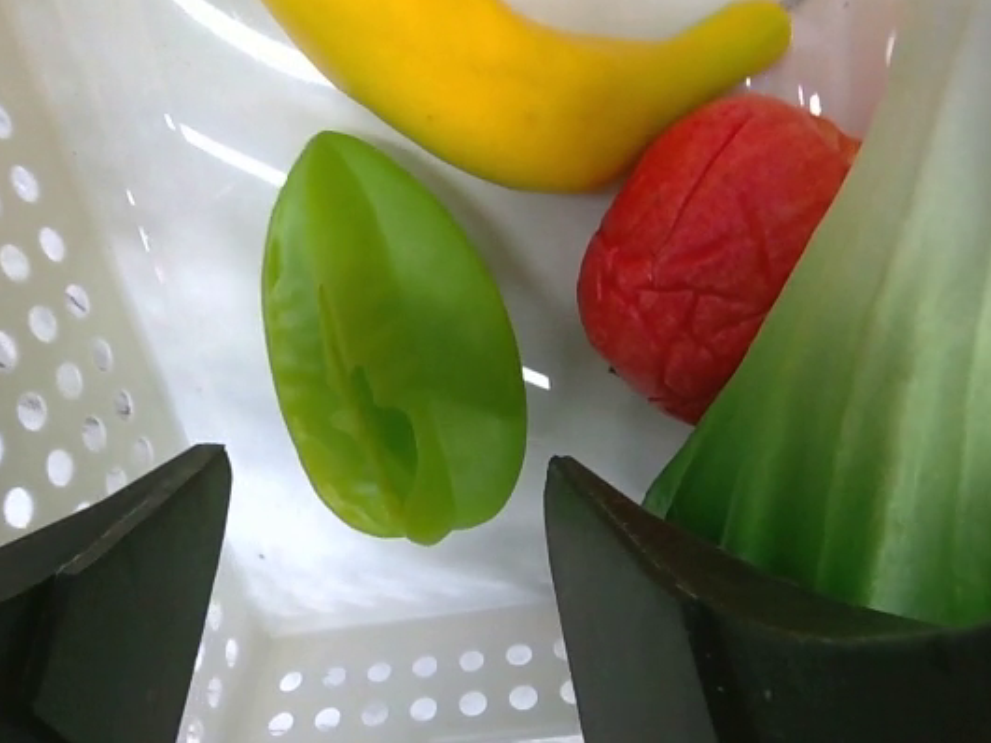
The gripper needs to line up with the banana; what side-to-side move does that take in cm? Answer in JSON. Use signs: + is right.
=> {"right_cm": 3.0}
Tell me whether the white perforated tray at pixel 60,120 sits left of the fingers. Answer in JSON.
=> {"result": true}
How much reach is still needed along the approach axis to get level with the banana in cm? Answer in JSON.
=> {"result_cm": 4.6}
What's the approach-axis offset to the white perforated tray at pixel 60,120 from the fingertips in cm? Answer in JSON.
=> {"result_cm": 8.7}
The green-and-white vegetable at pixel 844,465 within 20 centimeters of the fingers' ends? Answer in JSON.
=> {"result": true}
